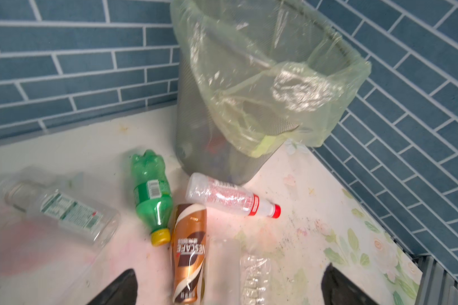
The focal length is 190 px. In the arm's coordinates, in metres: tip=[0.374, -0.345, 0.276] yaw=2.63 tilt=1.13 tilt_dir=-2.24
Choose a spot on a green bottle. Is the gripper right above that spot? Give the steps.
Green bottle: at (149, 192)
Going straight down, the gripper lands at: (175, 304)
Offset right in the image ~ -0.068 m
Offset up in the image ~ 0.143 m
Image right, in the arm's axes = (cos(yaw), sin(yaw)) = (cos(2.63), sin(2.63)) = (-0.872, 0.490)
Image up, in the arm's axes = (-sin(yaw), cos(yaw)) = (-0.490, -0.872)
Move = offset right * image right + offset up * image up = -0.068 * (-0.872, 0.490) + 0.143 * (-0.490, -0.872) = (-0.011, -0.158) m
Target = tip + move = (0.374, -0.345) + (-0.011, -0.158) = (0.363, -0.503) m
Distance to move = sqrt((-0.011)**2 + (-0.158)**2) = 0.158 m
Lined up (within 0.02 m)? 0.158 >= 0.02, so no
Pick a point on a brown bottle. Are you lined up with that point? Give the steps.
Brown bottle: at (189, 245)
Going straight down, the gripper lands at: (175, 304)
Offset right in the image ~ 0.008 m
Offset up in the image ~ 0.070 m
Image right, in the arm's axes = (cos(yaw), sin(yaw)) = (cos(2.63), sin(2.63)) = (-0.872, 0.490)
Image up, in the arm's axes = (-sin(yaw), cos(yaw)) = (-0.490, -0.872)
Move = offset right * image right + offset up * image up = 0.008 * (-0.872, 0.490) + 0.070 * (-0.490, -0.872) = (-0.041, -0.057) m
Target = tip + move = (0.374, -0.345) + (-0.041, -0.057) = (0.333, -0.402) m
Distance to move = sqrt((-0.041)**2 + (-0.057)**2) = 0.070 m
Lined up (within 0.02 m)? 0.070 >= 0.02, so no
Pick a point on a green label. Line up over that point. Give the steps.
Green label: at (62, 207)
Going straight down, the gripper lands at: (175, 304)
Offset right in the image ~ -0.177 m
Offset up in the image ~ 0.106 m
Image right, in the arm's axes = (cos(yaw), sin(yaw)) = (cos(2.63), sin(2.63)) = (-0.872, 0.490)
Image up, in the arm's axes = (-sin(yaw), cos(yaw)) = (-0.490, -0.872)
Move = offset right * image right + offset up * image up = -0.177 * (-0.872, 0.490) + 0.106 * (-0.490, -0.872) = (0.102, -0.179) m
Target = tip + move = (0.374, -0.345) + (0.102, -0.179) = (0.476, -0.524) m
Distance to move = sqrt(0.102**2 + (-0.179)**2) = 0.206 m
Already lined up (within 0.02 m)? 0.206 >= 0.02, so no
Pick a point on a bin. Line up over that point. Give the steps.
Bin: at (199, 134)
Going straight down, the gripper lands at: (175, 304)
Offset right in the image ~ -0.004 m
Offset up in the image ~ 0.228 m
Image right, in the arm's axes = (cos(yaw), sin(yaw)) = (cos(2.63), sin(2.63)) = (-0.872, 0.490)
Image up, in the arm's axes = (-sin(yaw), cos(yaw)) = (-0.490, -0.872)
Move = offset right * image right + offset up * image up = -0.004 * (-0.872, 0.490) + 0.228 * (-0.490, -0.872) = (-0.108, -0.201) m
Target = tip + move = (0.374, -0.345) + (-0.108, -0.201) = (0.266, -0.546) m
Distance to move = sqrt((-0.108)**2 + (-0.201)**2) = 0.228 m
Already lined up (within 0.02 m)? 0.228 >= 0.02, so no
